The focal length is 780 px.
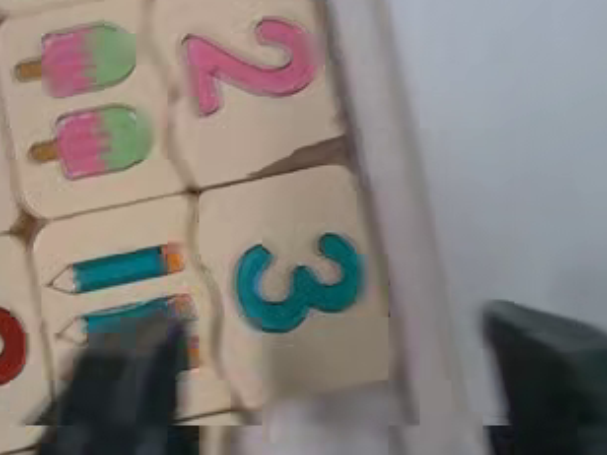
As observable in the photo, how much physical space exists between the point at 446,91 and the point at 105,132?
0.058m

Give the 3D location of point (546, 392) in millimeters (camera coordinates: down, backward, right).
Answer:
(17, -78, 24)

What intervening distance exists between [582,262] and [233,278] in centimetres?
5.9

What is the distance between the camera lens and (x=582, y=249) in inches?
5.23

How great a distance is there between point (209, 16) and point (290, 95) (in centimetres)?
1.9

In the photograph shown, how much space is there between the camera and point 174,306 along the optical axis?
12.3 cm

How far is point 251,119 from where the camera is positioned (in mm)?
128

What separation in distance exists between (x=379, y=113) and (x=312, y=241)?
24 millimetres

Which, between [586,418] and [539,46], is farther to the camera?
[539,46]

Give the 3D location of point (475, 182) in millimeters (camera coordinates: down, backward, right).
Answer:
(-7, -134, 29)

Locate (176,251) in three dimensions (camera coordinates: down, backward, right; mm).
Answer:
(4, -124, -21)

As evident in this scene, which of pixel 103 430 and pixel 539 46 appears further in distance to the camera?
pixel 539 46

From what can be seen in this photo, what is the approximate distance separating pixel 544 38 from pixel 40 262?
0.307ft

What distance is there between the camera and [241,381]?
4.80 inches

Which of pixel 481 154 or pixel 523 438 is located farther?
pixel 481 154

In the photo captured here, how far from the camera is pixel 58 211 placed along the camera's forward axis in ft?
0.408

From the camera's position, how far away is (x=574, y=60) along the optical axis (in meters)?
0.138

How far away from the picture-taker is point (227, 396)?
4.78 inches

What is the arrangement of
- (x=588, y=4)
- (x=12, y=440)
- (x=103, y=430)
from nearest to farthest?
(x=103, y=430) → (x=12, y=440) → (x=588, y=4)

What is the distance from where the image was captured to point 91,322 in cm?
12.2

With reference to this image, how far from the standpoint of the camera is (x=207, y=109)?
0.128m

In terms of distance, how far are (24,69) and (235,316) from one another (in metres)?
0.054

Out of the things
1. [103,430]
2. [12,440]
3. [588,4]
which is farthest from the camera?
[588,4]
